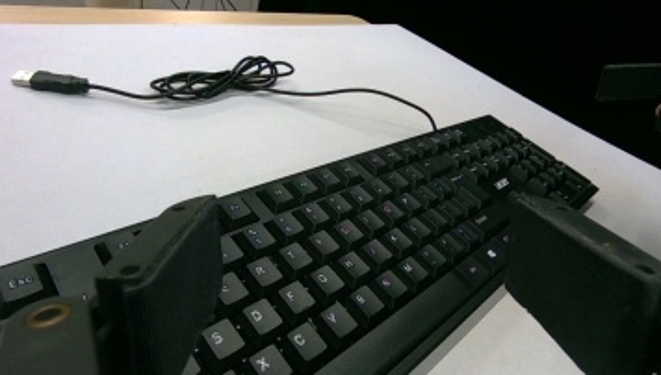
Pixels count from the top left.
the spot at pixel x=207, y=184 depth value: 25.5cm
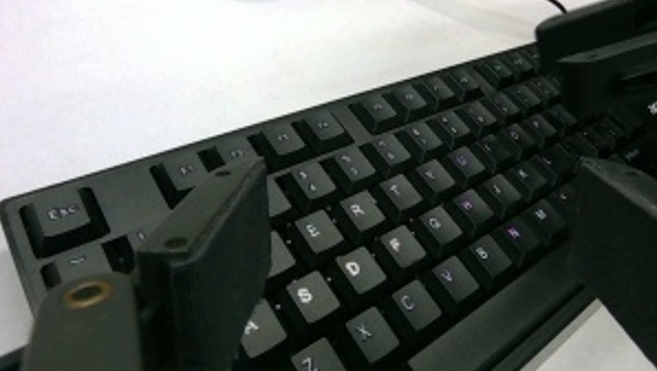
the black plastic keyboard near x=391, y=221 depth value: 18.0cm
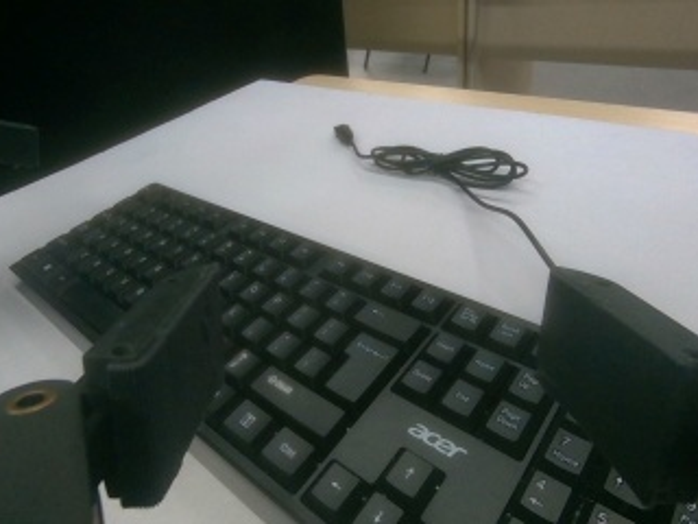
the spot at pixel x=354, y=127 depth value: 48.3cm
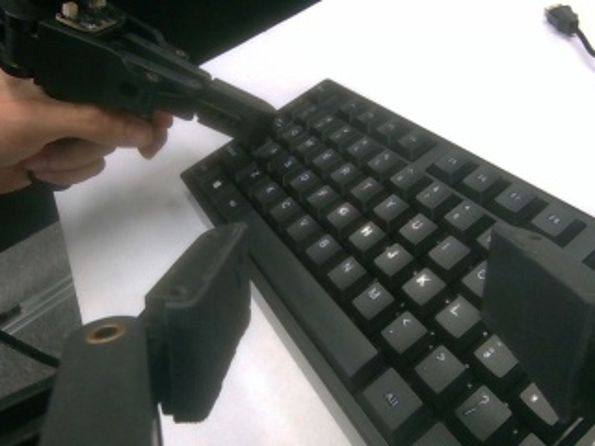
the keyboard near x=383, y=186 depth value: 20.3cm
